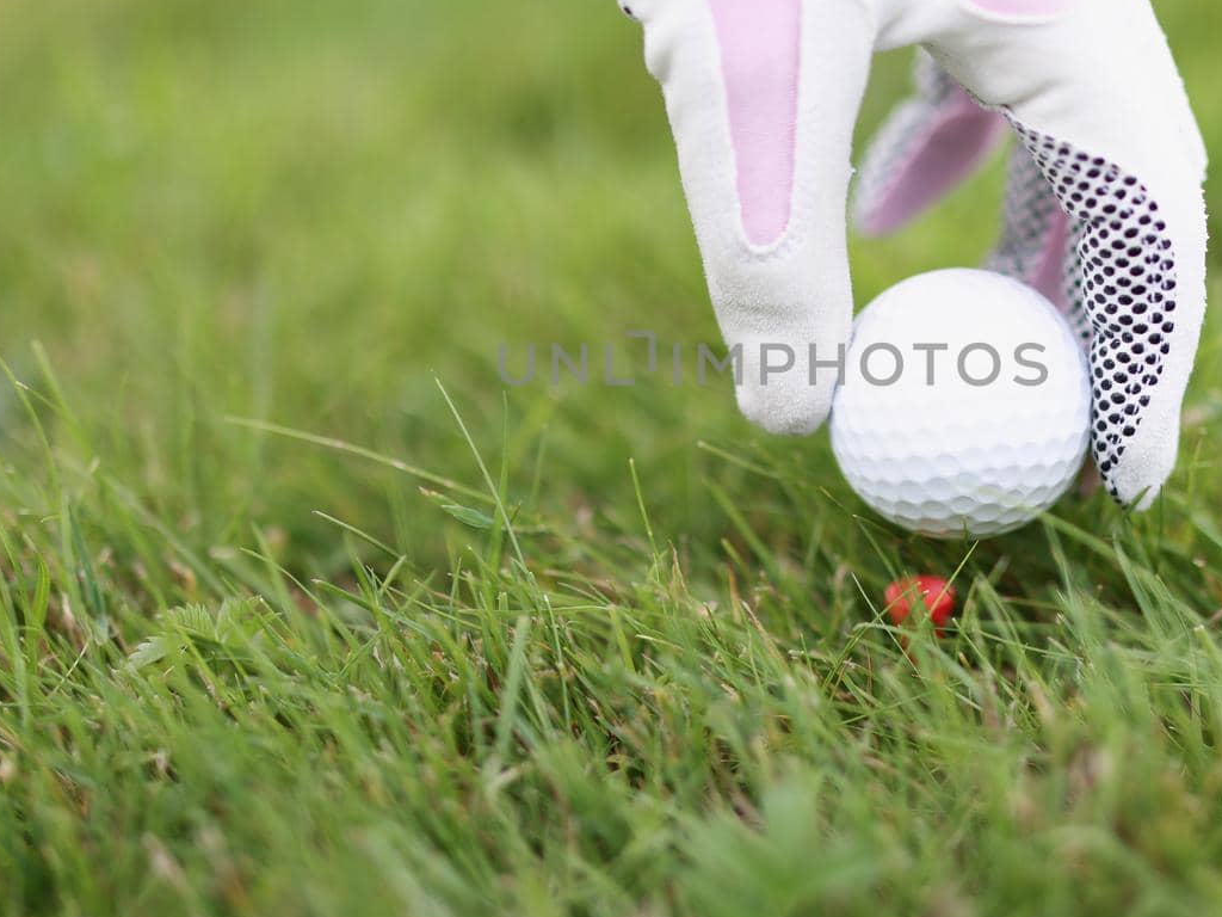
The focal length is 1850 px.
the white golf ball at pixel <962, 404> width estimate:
4.4 centimetres.
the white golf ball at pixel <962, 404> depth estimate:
29.9 centimetres.
